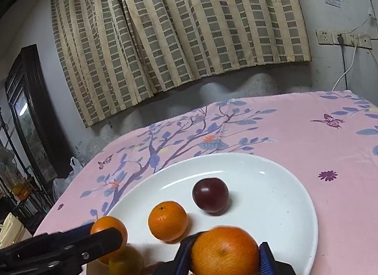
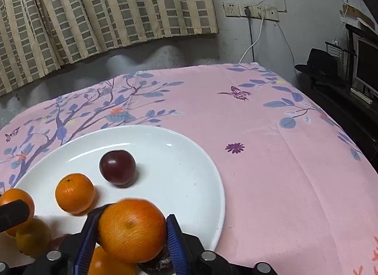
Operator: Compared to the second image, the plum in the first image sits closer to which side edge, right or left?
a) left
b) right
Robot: b
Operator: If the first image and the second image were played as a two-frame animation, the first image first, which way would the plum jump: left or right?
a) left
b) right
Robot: a
